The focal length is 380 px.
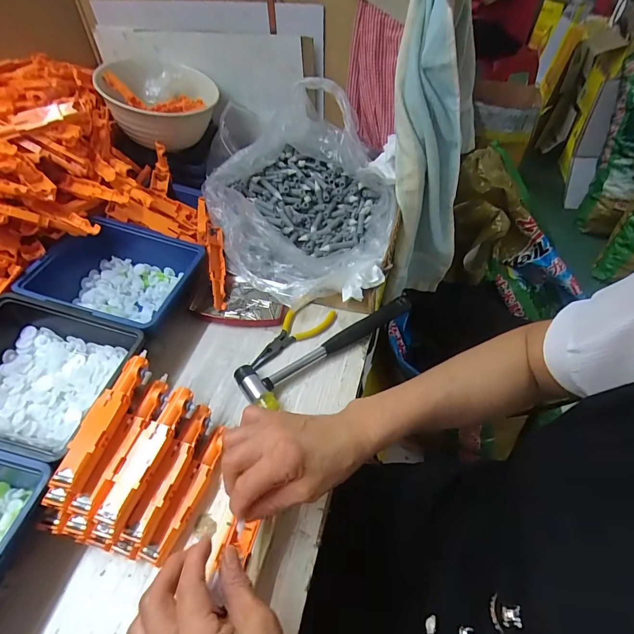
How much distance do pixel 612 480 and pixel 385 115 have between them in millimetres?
542

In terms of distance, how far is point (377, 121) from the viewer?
567 mm

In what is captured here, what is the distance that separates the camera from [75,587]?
307mm

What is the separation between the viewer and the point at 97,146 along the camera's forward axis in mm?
533

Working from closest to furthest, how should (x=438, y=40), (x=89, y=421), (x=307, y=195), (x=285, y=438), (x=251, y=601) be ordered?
(x=251, y=601)
(x=285, y=438)
(x=89, y=421)
(x=438, y=40)
(x=307, y=195)

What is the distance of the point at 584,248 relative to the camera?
1592mm

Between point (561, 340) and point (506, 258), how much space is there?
2.316 ft

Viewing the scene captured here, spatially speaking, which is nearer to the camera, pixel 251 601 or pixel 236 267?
pixel 251 601

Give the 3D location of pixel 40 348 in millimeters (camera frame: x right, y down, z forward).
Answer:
(-305, 35, 420)

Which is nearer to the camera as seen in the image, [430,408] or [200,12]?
[430,408]

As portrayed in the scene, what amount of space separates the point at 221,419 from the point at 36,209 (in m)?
0.332

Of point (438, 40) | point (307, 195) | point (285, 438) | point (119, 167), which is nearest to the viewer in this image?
point (285, 438)

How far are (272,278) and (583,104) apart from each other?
1905mm

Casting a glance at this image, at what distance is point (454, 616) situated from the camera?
1.043 feet

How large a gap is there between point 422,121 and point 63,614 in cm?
58.9

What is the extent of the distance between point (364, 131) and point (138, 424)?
522 millimetres

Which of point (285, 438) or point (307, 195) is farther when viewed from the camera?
point (307, 195)

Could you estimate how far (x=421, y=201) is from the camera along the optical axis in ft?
1.663

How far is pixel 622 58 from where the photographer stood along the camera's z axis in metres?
1.480

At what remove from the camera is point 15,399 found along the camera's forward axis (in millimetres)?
386

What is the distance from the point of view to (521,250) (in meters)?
0.904

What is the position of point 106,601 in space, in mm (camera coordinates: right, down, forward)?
(-167, 226, 302)

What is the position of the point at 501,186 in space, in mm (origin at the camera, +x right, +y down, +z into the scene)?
(438, -310, 902)
